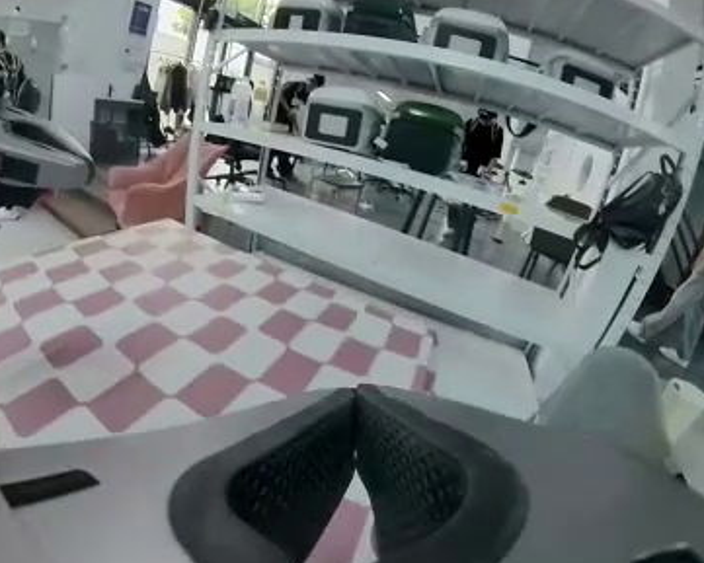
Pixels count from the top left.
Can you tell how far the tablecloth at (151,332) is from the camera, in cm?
42.4
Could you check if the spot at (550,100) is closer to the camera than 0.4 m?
No
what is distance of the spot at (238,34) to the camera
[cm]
94.3
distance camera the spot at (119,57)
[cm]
264.2
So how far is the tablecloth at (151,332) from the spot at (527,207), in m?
1.062
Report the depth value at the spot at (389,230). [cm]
164.6
